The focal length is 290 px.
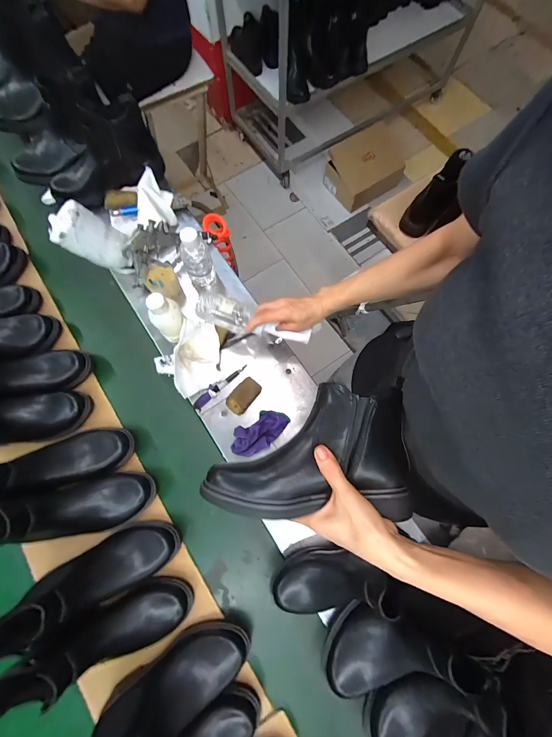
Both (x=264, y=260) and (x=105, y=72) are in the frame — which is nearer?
(x=105, y=72)

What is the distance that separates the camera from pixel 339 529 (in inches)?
12.01

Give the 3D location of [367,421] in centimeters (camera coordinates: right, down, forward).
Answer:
(10.5, 6.1, 33.4)

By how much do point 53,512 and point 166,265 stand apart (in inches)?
19.37

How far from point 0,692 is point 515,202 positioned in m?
0.745

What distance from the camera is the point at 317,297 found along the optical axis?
1.673ft

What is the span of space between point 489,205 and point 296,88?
155.1 centimetres

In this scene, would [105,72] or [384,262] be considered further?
[105,72]

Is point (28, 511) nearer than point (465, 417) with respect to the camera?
No

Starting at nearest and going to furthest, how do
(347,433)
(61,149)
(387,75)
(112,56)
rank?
(347,433), (61,149), (112,56), (387,75)

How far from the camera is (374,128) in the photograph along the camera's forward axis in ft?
5.370

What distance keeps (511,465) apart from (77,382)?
0.703m

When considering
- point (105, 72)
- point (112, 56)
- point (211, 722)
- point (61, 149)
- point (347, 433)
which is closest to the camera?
point (347, 433)

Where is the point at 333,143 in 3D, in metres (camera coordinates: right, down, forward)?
(0.323, -1.269, 1.637)

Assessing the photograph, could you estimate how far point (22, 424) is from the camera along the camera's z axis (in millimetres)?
547

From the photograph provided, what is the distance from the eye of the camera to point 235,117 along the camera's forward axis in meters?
1.768

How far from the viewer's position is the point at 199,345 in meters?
0.595

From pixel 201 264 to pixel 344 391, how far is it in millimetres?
434

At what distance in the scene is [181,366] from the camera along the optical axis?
561 mm

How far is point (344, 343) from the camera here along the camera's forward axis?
1.423m

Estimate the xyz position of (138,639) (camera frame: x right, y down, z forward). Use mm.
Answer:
(-224, 441, 471)

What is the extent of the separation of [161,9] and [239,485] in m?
1.315

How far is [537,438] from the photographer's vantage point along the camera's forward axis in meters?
0.182
